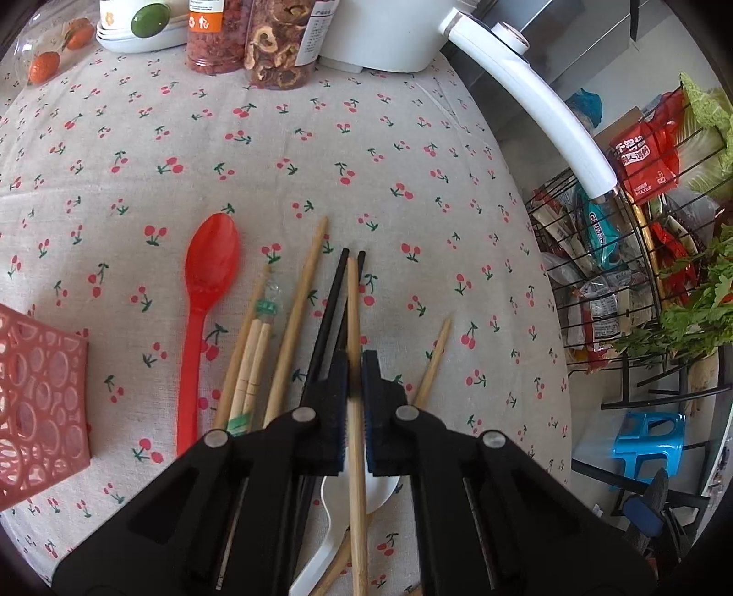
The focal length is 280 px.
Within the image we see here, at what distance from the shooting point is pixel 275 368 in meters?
0.121

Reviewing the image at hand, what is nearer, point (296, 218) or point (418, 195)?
point (296, 218)

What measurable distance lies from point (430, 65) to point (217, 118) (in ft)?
0.925

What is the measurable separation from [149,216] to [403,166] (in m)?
0.171

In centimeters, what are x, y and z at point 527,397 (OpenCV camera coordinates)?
(13.2, 8.3, 17.3)

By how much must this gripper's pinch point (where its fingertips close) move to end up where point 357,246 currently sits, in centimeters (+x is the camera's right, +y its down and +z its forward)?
(0.2, -5.8, 2.9)

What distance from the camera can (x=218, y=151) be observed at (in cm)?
14.3

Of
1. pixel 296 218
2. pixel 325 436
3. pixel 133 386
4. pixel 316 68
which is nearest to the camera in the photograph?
pixel 325 436

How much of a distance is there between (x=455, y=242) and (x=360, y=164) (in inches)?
3.35

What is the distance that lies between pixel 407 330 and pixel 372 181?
0.098 m

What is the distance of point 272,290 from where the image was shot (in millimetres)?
135

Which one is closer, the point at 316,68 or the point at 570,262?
the point at 316,68

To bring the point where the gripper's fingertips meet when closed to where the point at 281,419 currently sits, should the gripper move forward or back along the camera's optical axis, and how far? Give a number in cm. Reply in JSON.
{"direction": "back", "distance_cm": 5.3}

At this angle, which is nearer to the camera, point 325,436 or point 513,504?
point 513,504

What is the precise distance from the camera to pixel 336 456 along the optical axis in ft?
0.226

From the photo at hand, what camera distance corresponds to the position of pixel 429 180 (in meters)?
0.197

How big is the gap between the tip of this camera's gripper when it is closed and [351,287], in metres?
0.035

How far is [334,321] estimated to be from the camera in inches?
5.60

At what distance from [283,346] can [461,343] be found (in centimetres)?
10.8

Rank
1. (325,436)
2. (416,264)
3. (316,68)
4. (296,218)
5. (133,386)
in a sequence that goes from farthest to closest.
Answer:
(316,68) > (416,264) > (296,218) > (133,386) > (325,436)

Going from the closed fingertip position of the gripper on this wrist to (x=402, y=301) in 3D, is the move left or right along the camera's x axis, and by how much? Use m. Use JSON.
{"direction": "right", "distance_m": 0.028}

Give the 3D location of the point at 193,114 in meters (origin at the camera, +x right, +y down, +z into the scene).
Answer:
(-0.110, -0.118, 0.142)

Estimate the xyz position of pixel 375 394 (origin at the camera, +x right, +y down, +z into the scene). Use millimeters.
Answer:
(7, 36, 91)

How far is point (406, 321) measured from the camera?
157 mm

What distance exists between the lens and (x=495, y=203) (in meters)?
0.222

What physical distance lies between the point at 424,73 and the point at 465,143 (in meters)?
0.117

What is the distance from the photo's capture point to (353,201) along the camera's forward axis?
0.547 ft
